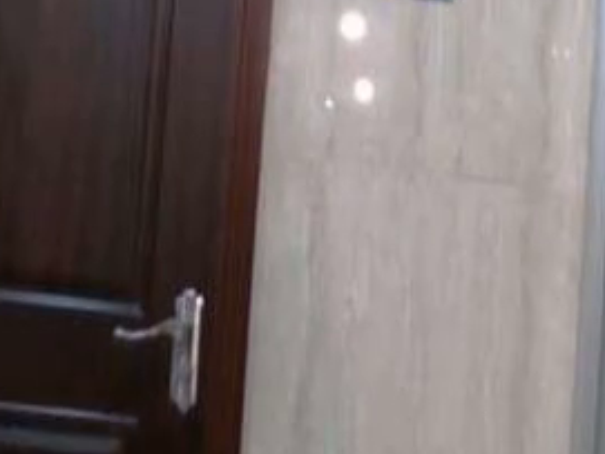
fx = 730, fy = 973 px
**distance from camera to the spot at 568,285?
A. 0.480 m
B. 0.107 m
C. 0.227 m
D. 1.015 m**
D. 1.015 m

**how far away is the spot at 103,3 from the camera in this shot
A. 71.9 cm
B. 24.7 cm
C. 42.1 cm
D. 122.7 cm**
D. 122.7 cm

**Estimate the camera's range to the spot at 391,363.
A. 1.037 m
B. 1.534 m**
A. 1.037 m

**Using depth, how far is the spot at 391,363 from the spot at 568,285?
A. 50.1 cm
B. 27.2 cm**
B. 27.2 cm

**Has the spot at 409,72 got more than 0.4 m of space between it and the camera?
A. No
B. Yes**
B. Yes

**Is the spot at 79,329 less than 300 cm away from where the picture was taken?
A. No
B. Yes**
B. Yes

